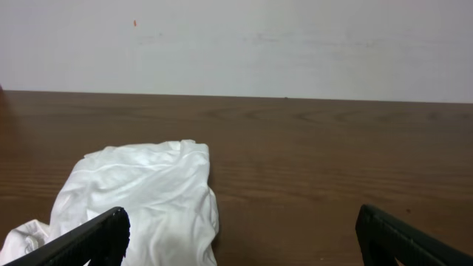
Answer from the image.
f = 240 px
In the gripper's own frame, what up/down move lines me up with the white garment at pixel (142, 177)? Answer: 9.8 centimeters down.
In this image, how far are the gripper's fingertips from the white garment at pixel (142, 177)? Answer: 21.7 centimeters.
